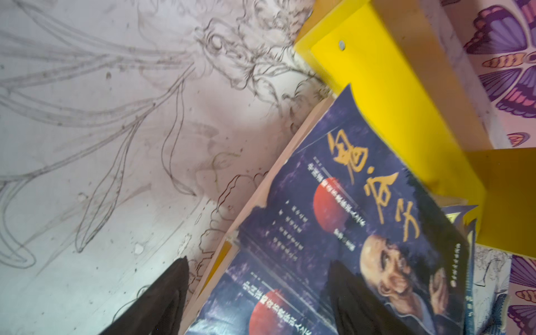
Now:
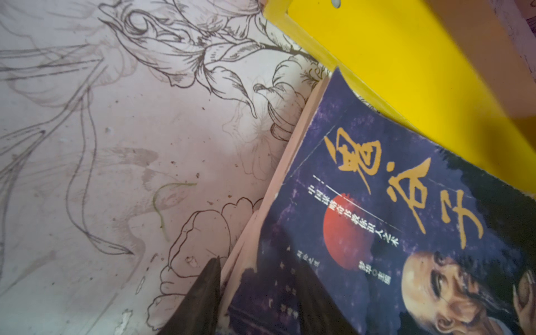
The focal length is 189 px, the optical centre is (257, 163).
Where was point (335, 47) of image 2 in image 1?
[339, 76]
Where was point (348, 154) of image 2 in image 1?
[343, 151]
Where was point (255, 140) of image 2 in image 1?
[279, 132]
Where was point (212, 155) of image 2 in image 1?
[252, 138]
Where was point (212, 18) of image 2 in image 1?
[260, 45]
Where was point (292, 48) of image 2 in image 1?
[309, 73]
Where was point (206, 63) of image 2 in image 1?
[254, 75]
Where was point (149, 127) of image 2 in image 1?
[215, 112]
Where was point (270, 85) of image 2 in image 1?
[293, 95]
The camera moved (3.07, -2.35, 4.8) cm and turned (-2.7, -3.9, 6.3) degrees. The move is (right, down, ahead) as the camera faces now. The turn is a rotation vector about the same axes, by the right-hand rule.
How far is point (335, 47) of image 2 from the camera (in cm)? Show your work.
Match in image 1: (339, 76)
Lens distortion: small, but non-square pixels can throw off triangulation
Estimated depth: about 13.6 cm
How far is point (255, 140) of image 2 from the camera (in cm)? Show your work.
Match in image 1: (279, 132)
Lens distortion: small
Without the rotation = (279, 132) rotated by (2.7, 3.9, -6.3) degrees = (288, 119)
Shift in x = 288 - 255 = 33 px
Pixels from centre = 288 - 257 = 31 px
Depth = (focal length * move right - pixels from centre * move ahead) / shift = (189 * 3.07 - 31 * 4.8) / 33 = (580.23 - 148.8) / 33 = 431.43 / 33 = 13.1 cm
